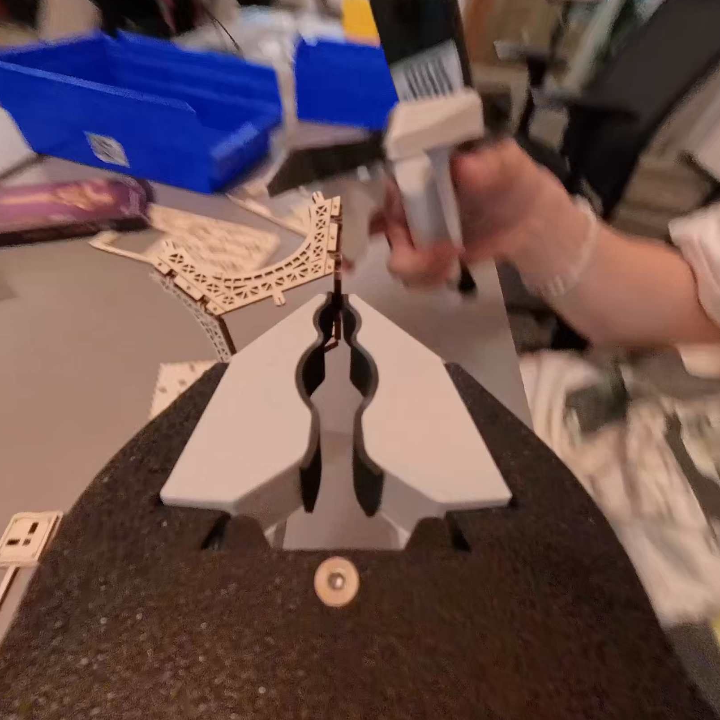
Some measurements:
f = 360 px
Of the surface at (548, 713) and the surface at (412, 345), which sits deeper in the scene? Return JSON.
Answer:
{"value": "surface at (412, 345)"}
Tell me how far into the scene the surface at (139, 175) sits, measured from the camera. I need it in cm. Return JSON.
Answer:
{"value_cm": 42.1}
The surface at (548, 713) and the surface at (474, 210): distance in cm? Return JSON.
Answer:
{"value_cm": 22.2}
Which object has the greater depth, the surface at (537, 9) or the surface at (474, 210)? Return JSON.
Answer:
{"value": "surface at (537, 9)"}
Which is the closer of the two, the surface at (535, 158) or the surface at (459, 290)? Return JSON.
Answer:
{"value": "surface at (459, 290)"}
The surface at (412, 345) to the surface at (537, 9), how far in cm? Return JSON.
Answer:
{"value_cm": 573.2}
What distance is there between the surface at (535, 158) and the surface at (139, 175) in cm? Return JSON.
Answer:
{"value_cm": 123.0}
